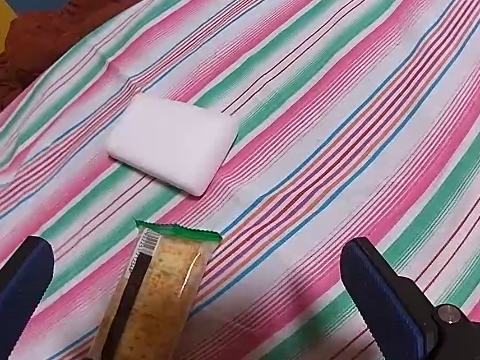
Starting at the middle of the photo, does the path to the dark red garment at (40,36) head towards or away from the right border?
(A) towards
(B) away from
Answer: (B) away from
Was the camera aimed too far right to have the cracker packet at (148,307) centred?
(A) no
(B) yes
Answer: (B) yes
